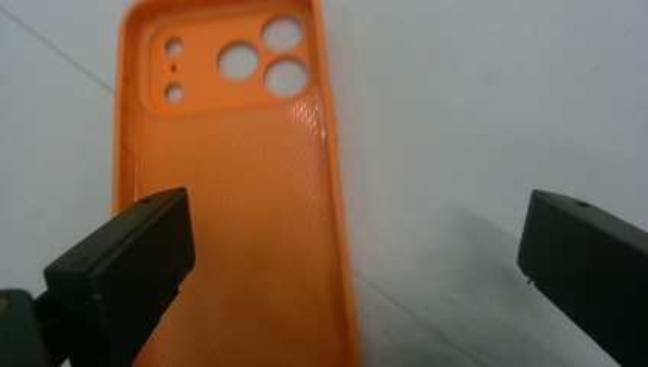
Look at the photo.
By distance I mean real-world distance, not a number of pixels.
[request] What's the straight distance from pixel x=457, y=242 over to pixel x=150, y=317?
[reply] 9.1cm
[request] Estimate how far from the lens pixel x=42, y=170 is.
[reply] 12.8cm
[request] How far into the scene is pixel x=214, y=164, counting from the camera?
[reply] 12.3cm
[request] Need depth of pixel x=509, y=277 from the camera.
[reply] 10.7cm
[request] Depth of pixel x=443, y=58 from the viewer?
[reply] 12.6cm
